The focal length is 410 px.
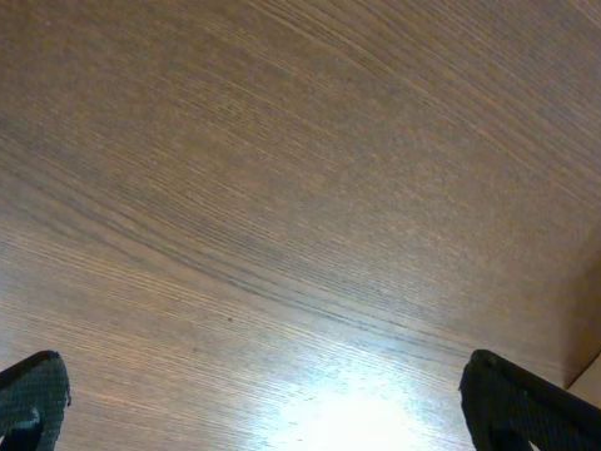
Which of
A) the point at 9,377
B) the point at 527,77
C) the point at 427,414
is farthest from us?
the point at 427,414

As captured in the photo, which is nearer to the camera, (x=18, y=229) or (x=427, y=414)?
(x=18, y=229)

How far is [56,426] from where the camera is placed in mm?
88

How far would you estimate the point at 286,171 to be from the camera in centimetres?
26.2

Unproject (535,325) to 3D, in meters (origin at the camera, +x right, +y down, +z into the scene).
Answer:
(0.199, 0.085, 0.359)

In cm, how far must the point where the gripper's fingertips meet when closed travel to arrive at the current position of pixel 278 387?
22.7

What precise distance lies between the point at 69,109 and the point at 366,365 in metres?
0.270

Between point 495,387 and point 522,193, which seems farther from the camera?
point 522,193

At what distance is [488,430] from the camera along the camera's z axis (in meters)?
0.088

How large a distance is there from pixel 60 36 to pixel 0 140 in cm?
6.6

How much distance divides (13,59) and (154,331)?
180mm

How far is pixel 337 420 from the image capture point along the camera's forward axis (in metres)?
0.327

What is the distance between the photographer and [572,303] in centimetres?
36.4

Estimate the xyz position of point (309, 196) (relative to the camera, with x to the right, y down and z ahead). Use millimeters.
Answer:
(6, -19, 271)

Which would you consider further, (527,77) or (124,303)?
(527,77)

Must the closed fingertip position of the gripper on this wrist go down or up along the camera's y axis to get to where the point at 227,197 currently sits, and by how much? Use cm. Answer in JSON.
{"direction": "up", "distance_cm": 5.2}

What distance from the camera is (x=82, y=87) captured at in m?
0.217

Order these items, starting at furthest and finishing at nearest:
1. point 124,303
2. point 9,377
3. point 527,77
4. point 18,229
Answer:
point 527,77, point 124,303, point 18,229, point 9,377

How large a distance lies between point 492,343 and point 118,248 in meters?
0.305

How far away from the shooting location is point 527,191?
1.051 feet

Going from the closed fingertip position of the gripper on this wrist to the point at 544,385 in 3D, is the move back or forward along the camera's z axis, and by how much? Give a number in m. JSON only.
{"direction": "back", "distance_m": 0.017}

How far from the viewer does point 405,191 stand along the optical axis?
0.290 meters

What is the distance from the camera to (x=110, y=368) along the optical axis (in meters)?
0.263

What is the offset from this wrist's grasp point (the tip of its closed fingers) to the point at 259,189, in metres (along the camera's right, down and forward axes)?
(-0.018, -0.057, 0.166)

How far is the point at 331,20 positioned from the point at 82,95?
0.152 metres

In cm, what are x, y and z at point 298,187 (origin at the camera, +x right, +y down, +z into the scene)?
(-0.2, -2.5, 26.8)

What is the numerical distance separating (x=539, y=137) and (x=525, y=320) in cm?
15.1
